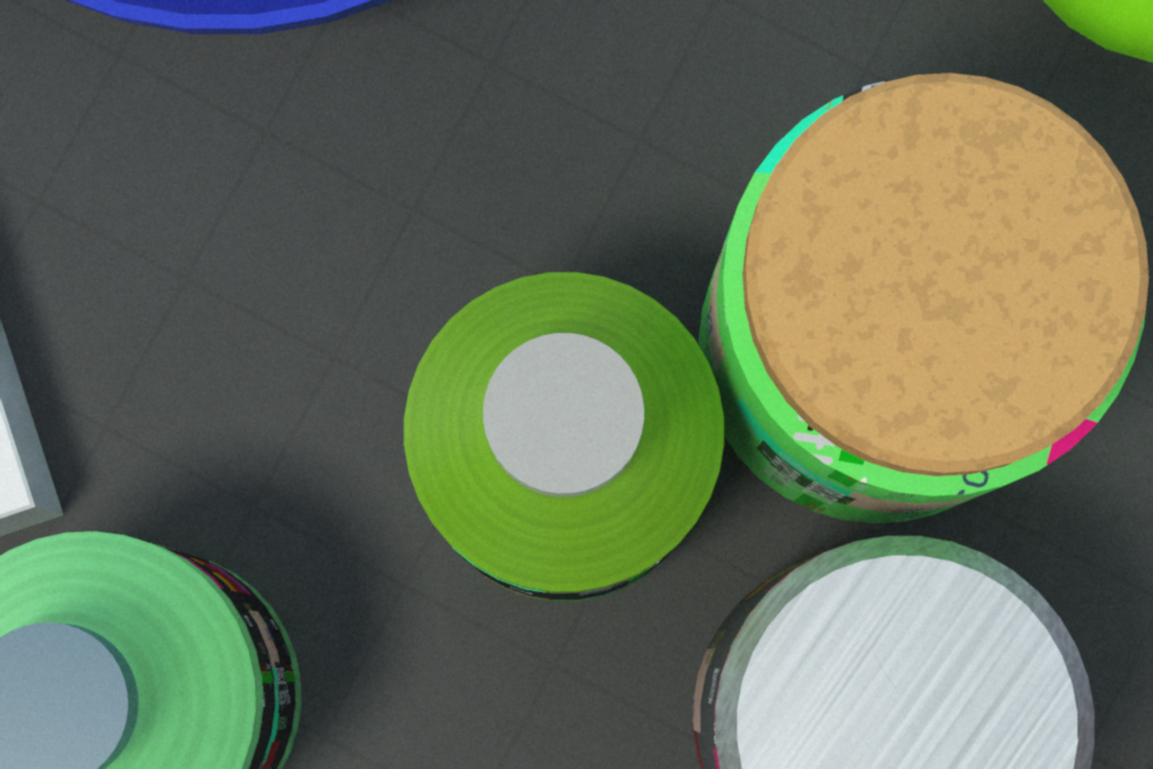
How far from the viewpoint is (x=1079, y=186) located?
21.59 inches

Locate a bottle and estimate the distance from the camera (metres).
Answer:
[564, 435], 0.542 metres

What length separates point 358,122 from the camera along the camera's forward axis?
686mm

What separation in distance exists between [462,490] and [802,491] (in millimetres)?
98

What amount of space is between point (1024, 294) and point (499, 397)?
0.100 meters

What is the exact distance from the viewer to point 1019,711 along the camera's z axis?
0.563 metres

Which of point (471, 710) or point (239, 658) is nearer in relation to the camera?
point (239, 658)

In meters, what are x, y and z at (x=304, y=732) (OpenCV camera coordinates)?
(-0.063, 0.080, 0.672)

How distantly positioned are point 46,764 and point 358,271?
7.29 inches

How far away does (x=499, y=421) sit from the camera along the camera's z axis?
1.779 feet

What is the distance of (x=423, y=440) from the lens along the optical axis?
0.578 metres

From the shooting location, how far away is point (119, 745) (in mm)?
534

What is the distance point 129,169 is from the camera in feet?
2.246

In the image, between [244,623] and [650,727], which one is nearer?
[244,623]

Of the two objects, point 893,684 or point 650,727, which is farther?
point 650,727

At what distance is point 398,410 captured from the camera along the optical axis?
0.679 meters

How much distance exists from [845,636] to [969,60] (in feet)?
0.590

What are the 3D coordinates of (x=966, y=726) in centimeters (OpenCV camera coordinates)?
(7.5, 6.6, 56.3)
